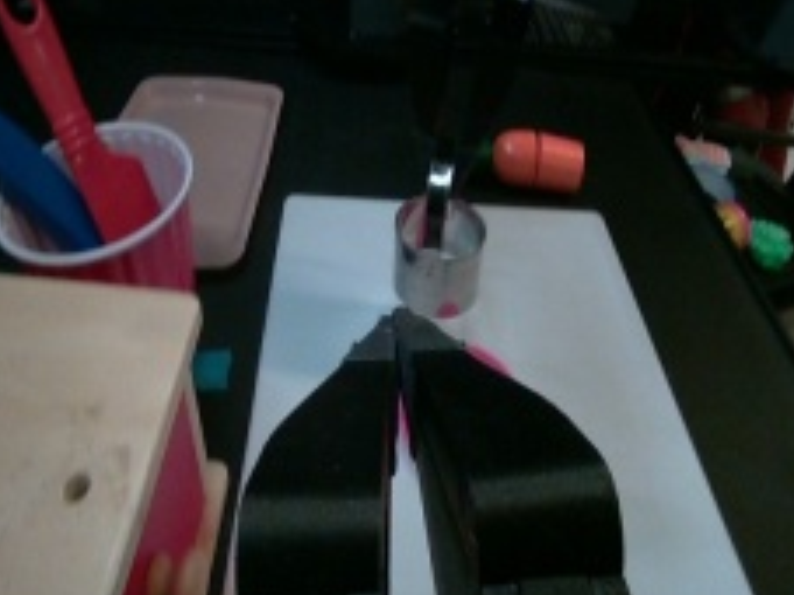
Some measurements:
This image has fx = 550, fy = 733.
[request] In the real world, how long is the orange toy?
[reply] about 7.2 centimetres
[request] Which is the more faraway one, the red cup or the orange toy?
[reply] the orange toy
